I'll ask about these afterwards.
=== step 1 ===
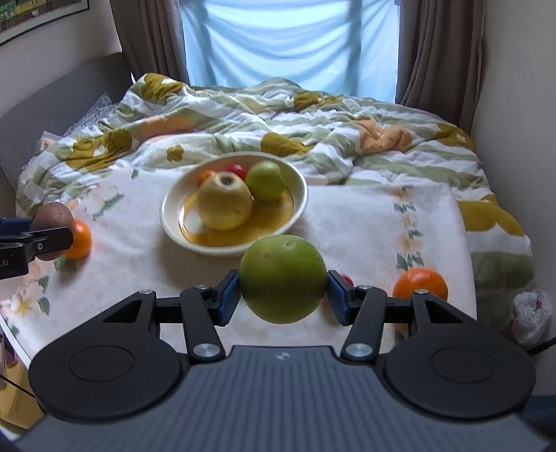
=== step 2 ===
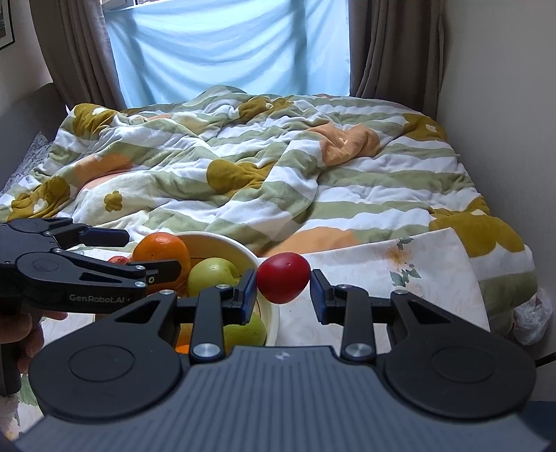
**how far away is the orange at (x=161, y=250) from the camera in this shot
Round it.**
21 centimeters

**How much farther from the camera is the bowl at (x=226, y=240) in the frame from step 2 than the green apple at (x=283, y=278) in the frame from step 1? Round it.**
15 centimeters

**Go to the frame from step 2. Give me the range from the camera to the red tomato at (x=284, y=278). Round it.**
13 centimeters

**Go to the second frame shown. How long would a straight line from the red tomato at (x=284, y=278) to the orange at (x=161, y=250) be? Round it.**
13 centimeters

